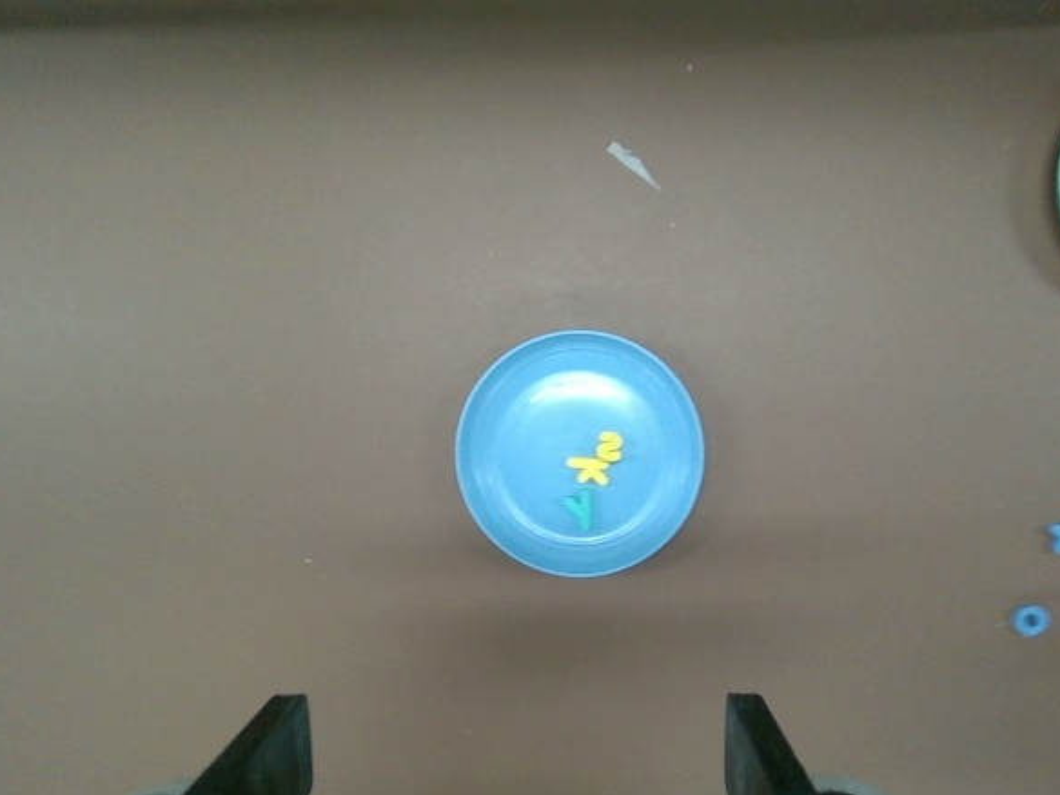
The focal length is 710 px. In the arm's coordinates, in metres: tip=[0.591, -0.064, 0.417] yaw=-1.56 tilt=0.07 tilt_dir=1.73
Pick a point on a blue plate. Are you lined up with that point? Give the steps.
Blue plate: pixel (581, 436)
Where the gripper would land: (586, 470)
Gap right in the picture ≈ -0.004 m
Gap up in the picture ≈ 0.027 m
Picture right, in the arm's axes = (cos(yaw), sin(yaw)) = (cos(-1.56), sin(-1.56)) = (0.011, -1.000)
Picture up, in the arm's axes = (-sin(yaw), cos(yaw)) = (1.000, 0.011)
Move = gap right × picture right + gap up × picture up = -0.004 × (0.011, -1.000) + 0.027 × (1.000, 0.011) = (0.027, 0.004) m
Target = tip + move = (0.591, -0.064) + (0.027, 0.004) = (0.618, -0.060) m
Length of the move = √(0.027² + 0.004²) = 0.027 m
Lined up (within 0.02 m)? 0.027 ≥ 0.02, so no
